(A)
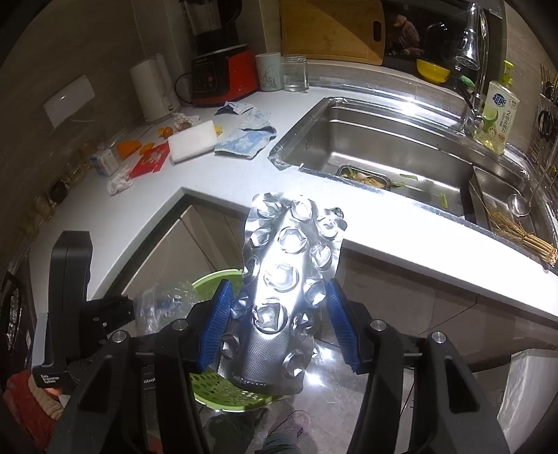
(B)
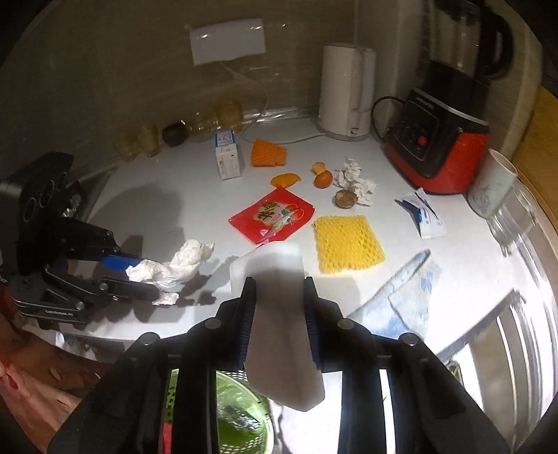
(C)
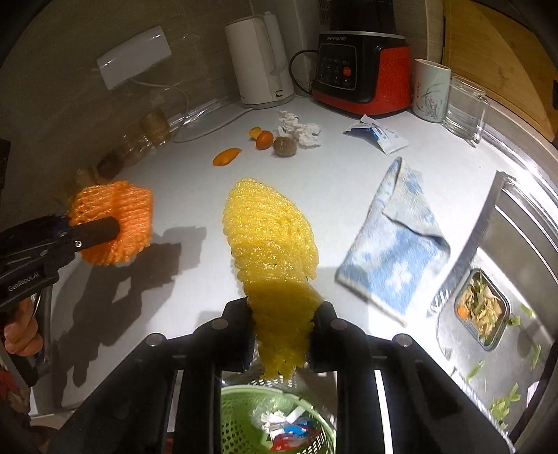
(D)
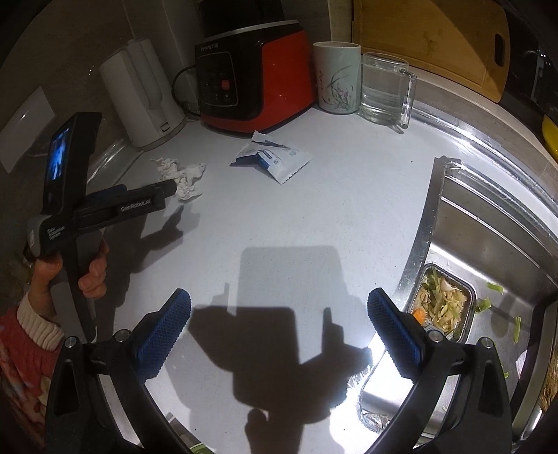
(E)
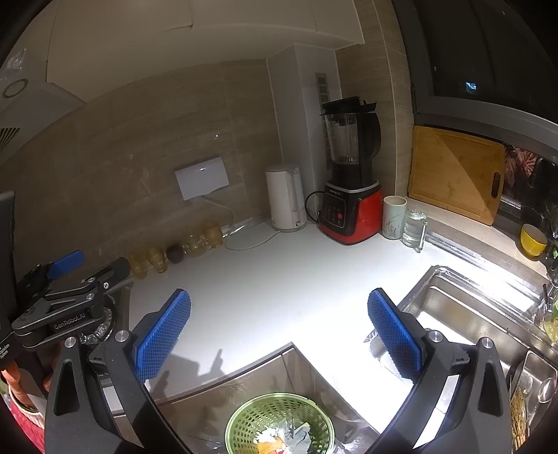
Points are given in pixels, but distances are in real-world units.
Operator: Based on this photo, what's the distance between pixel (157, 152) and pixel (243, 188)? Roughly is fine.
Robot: around 383 mm
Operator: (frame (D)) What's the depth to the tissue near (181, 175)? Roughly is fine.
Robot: around 275 mm
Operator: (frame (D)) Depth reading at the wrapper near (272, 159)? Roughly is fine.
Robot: around 269 mm
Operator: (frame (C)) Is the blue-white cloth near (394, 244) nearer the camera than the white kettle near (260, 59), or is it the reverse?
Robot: the blue-white cloth
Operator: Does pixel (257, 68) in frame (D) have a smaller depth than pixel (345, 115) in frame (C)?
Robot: yes
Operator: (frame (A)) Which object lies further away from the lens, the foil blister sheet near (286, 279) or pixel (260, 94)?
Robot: pixel (260, 94)
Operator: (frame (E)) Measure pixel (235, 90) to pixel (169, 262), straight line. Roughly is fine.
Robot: around 741 mm
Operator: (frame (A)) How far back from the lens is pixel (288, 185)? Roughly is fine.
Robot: around 307 mm
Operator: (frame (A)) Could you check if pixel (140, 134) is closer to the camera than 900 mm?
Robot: yes
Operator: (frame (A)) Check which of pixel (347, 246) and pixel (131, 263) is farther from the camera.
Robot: pixel (131, 263)
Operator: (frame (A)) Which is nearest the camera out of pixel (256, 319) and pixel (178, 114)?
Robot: pixel (256, 319)
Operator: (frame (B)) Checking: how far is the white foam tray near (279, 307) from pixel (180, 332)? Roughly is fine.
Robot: around 198 mm
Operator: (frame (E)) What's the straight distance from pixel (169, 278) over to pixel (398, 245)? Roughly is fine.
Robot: around 823 mm
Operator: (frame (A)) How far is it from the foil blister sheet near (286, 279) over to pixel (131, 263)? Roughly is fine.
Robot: around 308 mm
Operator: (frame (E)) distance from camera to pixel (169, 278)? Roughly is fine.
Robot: around 696 mm
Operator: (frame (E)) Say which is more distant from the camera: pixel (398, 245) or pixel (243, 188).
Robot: pixel (243, 188)
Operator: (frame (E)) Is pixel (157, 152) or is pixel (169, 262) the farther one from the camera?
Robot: pixel (169, 262)
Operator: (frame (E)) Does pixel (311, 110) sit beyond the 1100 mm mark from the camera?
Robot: no
